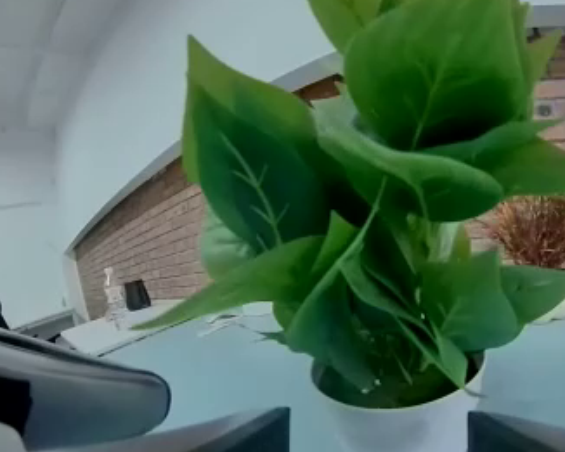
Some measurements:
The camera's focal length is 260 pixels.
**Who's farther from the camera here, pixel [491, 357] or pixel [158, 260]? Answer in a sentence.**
Of pixel [491, 357] and pixel [158, 260], the camera is farther from pixel [158, 260].

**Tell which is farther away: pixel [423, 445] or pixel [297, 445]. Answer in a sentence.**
Of the two, pixel [423, 445] and pixel [297, 445], the farther is pixel [297, 445].

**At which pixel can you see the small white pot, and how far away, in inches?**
[402, 439], 3 inches

